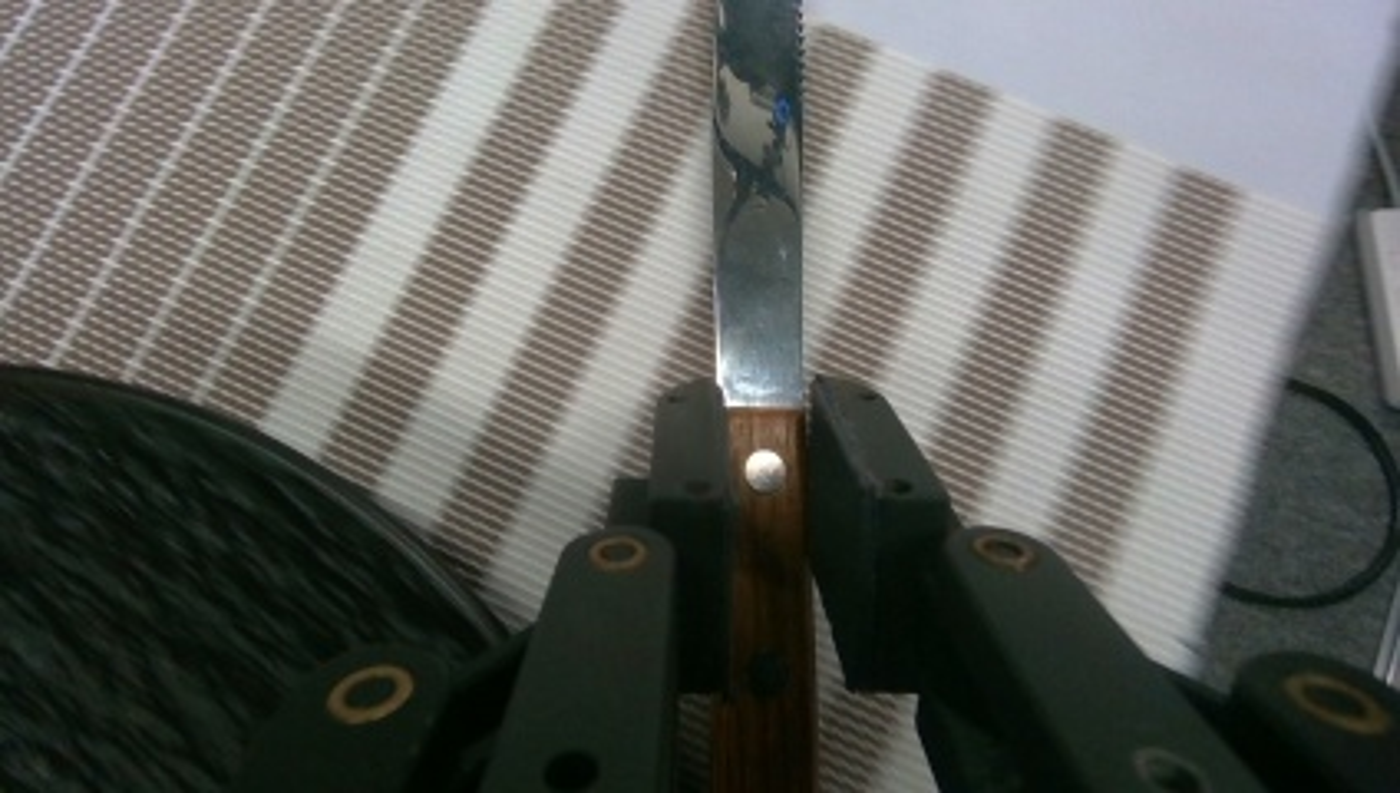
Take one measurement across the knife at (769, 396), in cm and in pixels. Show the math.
Actual size ≈ 1.1 cm
Opposite edges: (721, 396), (804, 396)
Apparent size = 804 - 721 = 83 px
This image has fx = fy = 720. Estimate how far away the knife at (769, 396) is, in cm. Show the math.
Distance = focal length · actual size / apparent size = 720 · 1.1 / 83 = 9.5 cm
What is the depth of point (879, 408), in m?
0.091
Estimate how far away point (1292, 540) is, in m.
0.721
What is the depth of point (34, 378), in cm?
9.6
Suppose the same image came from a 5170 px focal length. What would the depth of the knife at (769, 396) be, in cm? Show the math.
Distance = focal length · actual size / apparent size = 5170 · 1.1 / 83 = 68.5 cm
